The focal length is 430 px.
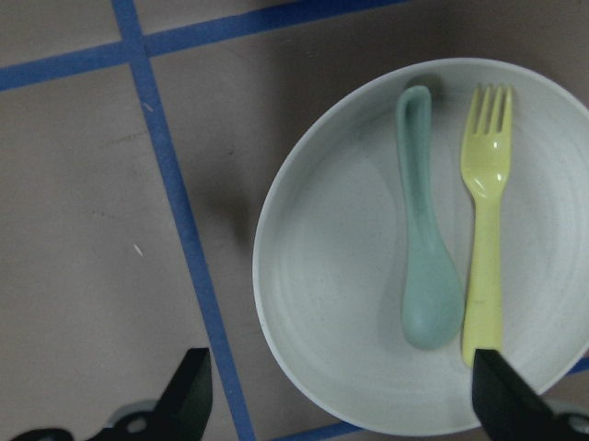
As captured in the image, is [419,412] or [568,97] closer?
[568,97]

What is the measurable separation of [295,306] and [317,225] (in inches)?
1.89

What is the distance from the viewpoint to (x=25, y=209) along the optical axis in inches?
8.50

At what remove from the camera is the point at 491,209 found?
21.8 cm

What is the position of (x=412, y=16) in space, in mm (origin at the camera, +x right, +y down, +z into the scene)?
(53, -98, 205)

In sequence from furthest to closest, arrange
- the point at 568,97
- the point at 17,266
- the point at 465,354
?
the point at 465,354 → the point at 17,266 → the point at 568,97

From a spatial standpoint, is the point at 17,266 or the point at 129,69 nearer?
the point at 129,69

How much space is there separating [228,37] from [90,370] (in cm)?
19.8

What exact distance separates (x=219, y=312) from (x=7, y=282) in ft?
0.37

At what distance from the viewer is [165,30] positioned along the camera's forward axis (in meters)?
0.20

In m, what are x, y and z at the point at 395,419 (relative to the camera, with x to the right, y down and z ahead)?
(0.052, 0.112, 0.242)

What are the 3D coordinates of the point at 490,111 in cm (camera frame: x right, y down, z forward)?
(9.1, -5.3, 20.7)

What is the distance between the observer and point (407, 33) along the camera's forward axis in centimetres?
20.7

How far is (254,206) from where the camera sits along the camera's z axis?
227mm

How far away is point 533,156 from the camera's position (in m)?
0.22

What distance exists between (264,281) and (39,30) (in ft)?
0.52

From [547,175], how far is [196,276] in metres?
0.20

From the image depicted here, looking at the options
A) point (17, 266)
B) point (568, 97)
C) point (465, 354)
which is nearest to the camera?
point (568, 97)

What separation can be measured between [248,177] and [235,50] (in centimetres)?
6.2

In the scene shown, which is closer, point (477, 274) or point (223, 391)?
point (477, 274)

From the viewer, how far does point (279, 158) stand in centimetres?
22.1

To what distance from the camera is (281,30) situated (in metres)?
0.20

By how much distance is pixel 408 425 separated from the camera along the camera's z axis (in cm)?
24.0
